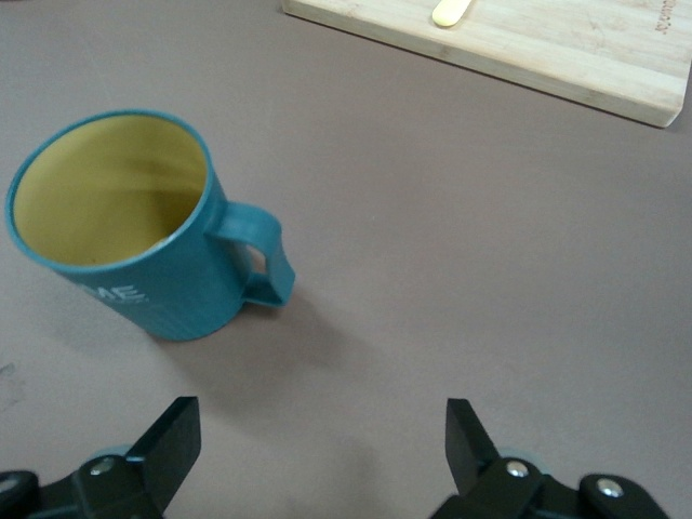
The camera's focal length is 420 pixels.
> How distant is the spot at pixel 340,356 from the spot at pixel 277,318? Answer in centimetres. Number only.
4.3
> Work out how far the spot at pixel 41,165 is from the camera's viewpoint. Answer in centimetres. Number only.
18.2
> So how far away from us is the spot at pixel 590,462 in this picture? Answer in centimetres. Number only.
20.6
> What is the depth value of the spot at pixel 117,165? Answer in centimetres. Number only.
20.8
